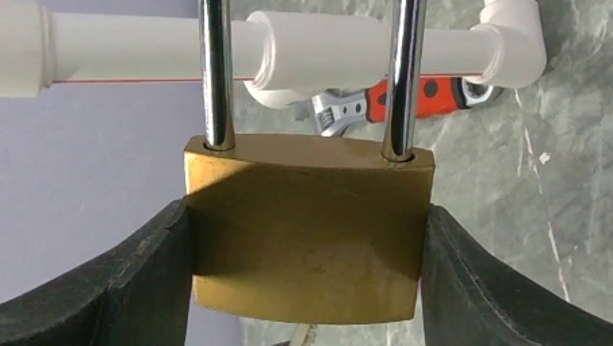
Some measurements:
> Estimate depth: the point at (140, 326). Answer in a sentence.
The camera is 0.098 m from the point at (140, 326).
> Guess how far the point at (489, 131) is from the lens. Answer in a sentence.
The depth is 0.380 m.
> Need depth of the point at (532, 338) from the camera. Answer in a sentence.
It's about 0.068 m away.
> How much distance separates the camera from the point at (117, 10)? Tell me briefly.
Roughly 0.816 m.
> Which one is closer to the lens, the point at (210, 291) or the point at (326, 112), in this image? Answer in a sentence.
It's the point at (210, 291).
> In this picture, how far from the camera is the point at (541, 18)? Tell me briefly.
Somewhere near 0.337 m.
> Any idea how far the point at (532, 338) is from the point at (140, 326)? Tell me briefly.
roughly 0.062 m
